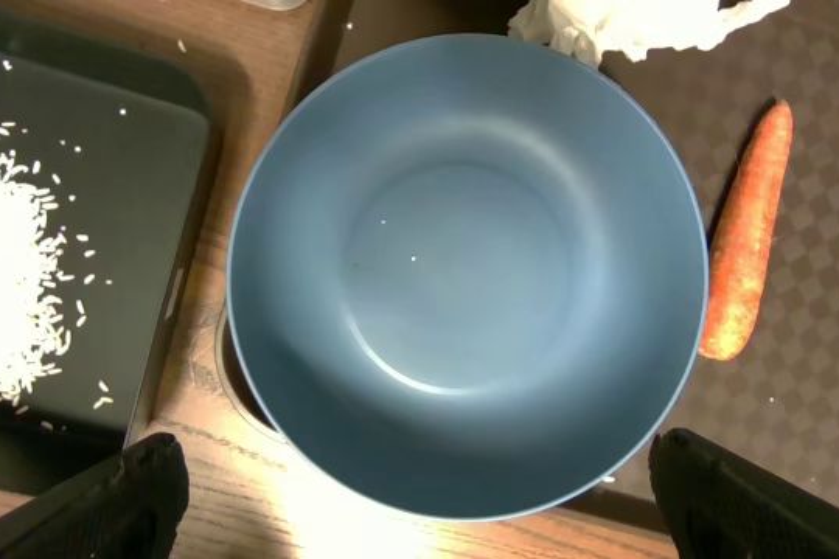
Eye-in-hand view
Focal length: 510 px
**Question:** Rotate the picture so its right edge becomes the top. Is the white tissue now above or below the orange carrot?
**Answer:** below

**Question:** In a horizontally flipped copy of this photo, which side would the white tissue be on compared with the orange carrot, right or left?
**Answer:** right

